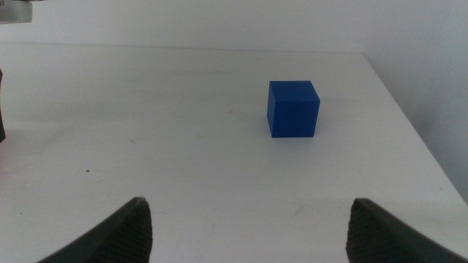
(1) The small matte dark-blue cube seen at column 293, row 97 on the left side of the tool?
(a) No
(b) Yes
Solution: (a)
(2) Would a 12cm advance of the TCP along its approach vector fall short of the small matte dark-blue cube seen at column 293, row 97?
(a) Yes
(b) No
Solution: (a)
